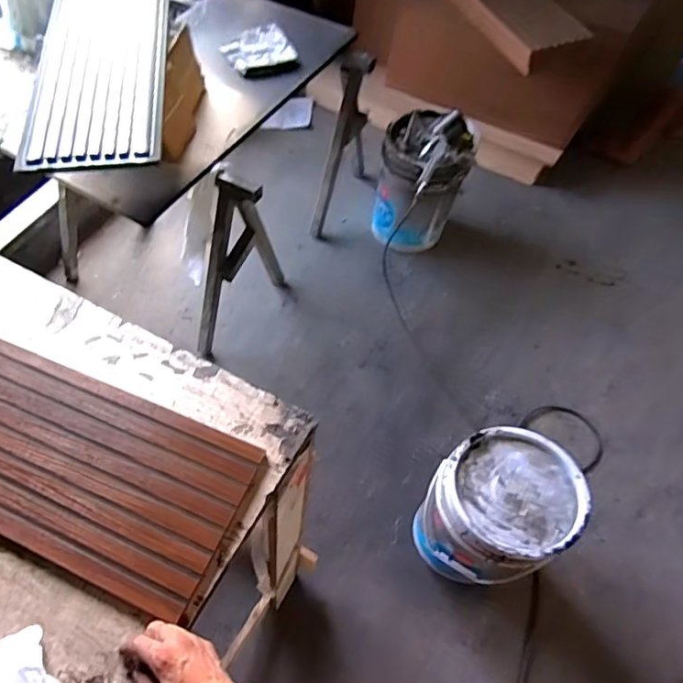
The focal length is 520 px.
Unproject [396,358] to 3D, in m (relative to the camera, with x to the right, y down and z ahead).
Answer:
(0.174, 0.071, 1.853)

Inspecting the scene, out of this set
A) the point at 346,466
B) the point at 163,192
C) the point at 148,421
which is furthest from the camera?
the point at 346,466

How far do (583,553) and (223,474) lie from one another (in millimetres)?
1284

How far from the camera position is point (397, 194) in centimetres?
188.4

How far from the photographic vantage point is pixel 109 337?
2.548 ft

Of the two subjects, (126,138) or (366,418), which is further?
(366,418)

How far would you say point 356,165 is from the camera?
2260mm

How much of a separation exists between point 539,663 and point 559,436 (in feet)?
2.286

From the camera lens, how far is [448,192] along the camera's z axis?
194.4 centimetres

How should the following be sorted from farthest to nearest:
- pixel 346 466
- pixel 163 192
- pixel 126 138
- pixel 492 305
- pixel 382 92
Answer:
pixel 382 92, pixel 492 305, pixel 346 466, pixel 163 192, pixel 126 138

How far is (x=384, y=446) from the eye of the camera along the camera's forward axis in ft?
5.294

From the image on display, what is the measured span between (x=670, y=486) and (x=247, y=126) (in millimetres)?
1600

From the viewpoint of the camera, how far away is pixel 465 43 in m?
2.289

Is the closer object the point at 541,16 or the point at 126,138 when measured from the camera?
the point at 126,138

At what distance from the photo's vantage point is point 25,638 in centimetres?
49.2

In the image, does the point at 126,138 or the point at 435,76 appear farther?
the point at 435,76

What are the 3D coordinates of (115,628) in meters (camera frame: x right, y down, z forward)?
(-0.265, 0.337, 0.532)

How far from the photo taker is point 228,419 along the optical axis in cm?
71.5

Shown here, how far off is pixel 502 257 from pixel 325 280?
69.7 centimetres

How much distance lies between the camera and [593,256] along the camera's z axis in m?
2.150

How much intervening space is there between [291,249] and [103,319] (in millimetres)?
1317

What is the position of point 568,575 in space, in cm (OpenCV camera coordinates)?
(62.5, 66.3, 148.4)

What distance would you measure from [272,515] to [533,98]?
201.2 cm
